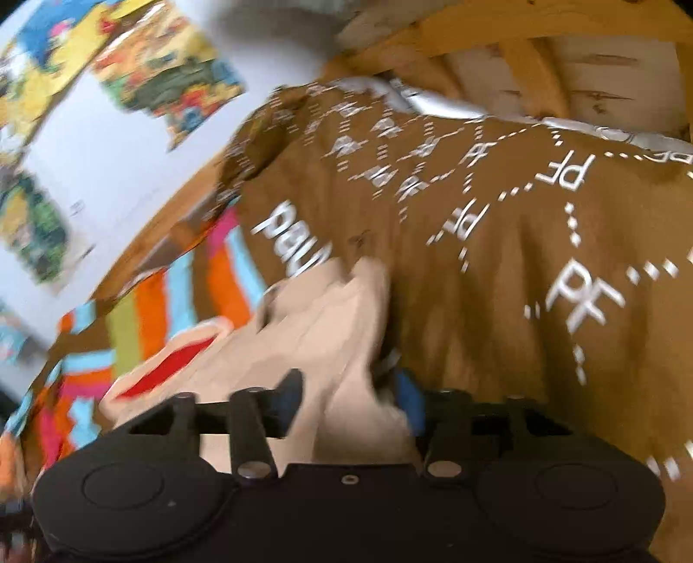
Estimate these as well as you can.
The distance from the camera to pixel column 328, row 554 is 3.7 centimeters.
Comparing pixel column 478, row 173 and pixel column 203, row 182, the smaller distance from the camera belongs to pixel column 478, row 173.
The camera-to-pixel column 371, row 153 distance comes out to 38.1 centimeters.
